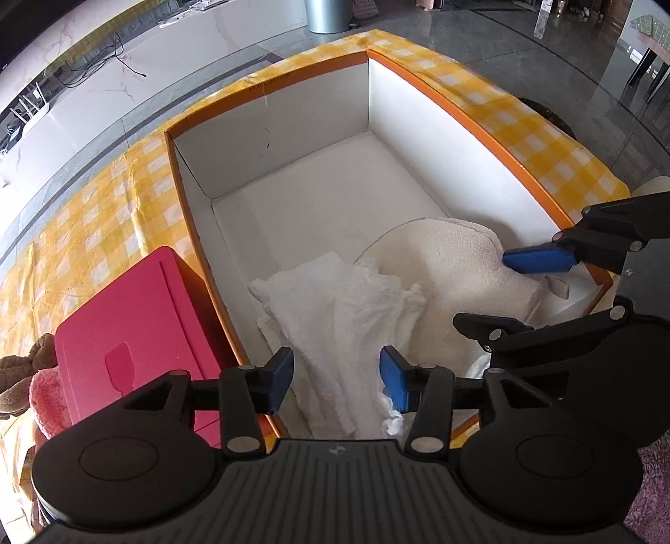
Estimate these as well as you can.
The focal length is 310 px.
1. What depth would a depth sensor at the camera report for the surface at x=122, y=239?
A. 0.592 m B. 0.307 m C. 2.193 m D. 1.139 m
B
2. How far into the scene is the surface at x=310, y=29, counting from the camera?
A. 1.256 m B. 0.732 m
A
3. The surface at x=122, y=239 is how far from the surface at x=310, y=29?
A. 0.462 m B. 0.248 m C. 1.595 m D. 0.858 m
C
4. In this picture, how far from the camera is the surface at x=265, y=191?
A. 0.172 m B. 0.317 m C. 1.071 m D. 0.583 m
B
